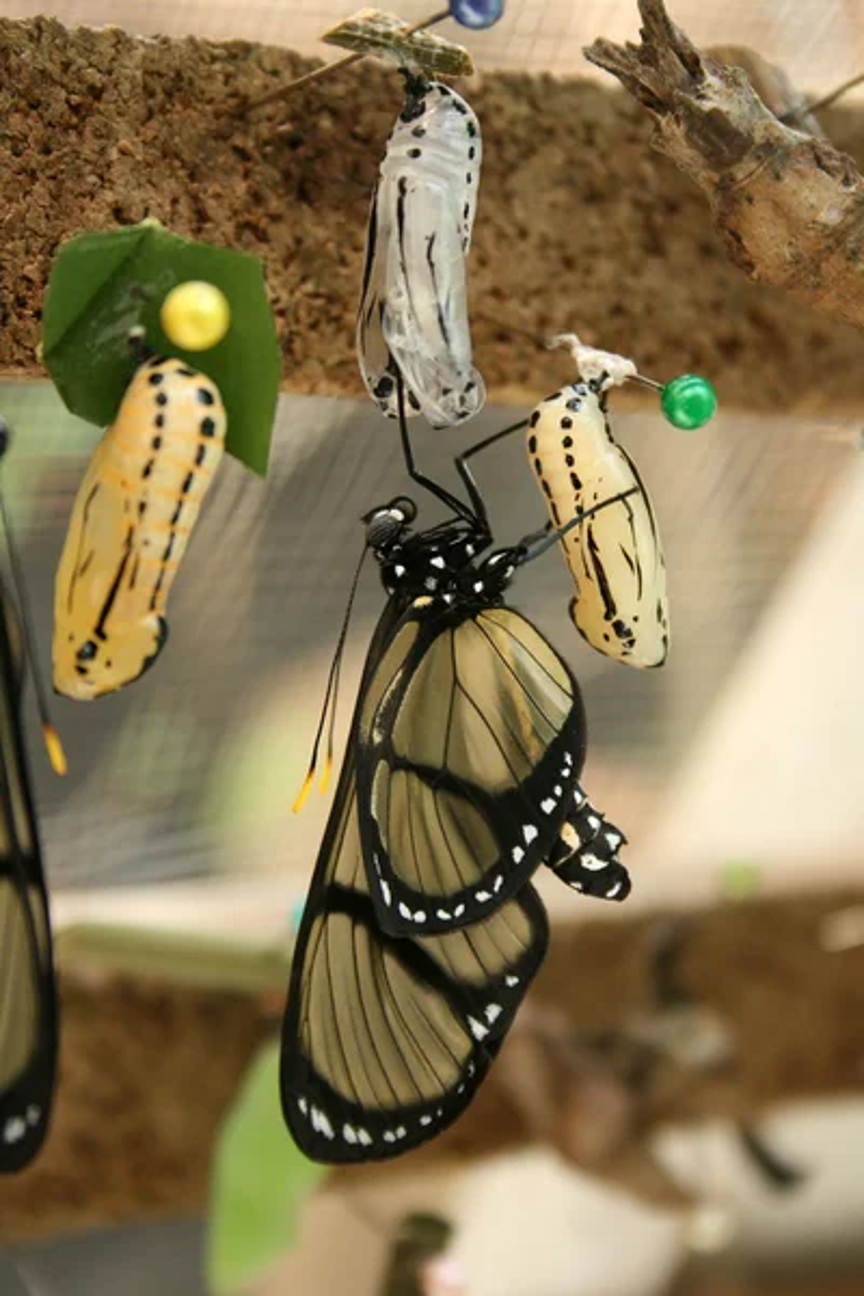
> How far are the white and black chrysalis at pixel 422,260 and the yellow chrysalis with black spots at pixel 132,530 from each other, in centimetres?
3
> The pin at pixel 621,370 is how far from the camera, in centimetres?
16
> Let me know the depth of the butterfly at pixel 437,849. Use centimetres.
16
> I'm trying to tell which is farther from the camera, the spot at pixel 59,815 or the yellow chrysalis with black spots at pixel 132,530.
spot at pixel 59,815
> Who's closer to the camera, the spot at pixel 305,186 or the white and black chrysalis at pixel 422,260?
white and black chrysalis at pixel 422,260
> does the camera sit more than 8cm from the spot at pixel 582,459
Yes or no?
Yes.
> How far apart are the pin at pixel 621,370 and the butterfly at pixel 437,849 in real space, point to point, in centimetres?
4
